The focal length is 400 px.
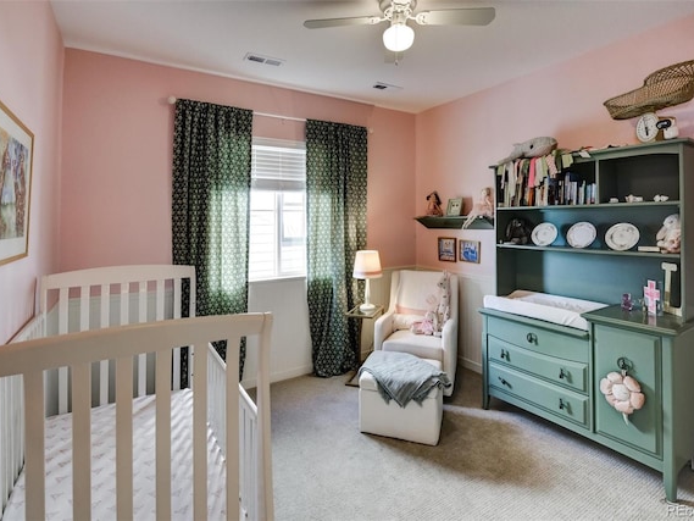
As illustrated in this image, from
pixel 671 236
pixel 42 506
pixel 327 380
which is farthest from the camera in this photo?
pixel 327 380

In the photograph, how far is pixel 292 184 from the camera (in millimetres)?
3503

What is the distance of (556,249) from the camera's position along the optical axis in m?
2.63

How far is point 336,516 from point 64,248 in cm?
237

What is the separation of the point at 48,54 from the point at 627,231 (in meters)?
3.43

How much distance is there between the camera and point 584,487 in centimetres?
204

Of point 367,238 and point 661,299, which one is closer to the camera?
point 661,299

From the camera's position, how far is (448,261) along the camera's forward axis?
392 cm

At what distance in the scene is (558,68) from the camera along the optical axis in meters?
2.91

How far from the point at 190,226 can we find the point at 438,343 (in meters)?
2.11

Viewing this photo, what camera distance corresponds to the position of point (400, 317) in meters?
3.61

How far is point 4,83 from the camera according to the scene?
56.6 inches

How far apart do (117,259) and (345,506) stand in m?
2.20

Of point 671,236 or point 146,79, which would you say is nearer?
point 671,236

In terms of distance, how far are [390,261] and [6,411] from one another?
3.17 meters

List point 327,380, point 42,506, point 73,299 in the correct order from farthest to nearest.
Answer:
point 327,380 > point 73,299 > point 42,506

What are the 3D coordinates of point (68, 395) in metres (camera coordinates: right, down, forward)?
(-1.72, 0.84, 2.49)

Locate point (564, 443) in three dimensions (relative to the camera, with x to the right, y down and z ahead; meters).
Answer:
(1.36, 1.14, 2.45)

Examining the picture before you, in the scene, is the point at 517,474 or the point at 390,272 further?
the point at 390,272

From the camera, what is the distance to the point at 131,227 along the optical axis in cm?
286

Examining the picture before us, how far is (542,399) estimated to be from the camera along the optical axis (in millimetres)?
2527

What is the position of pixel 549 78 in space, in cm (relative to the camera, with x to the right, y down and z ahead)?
(154, -138, 297)

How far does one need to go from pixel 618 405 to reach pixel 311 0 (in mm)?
2682
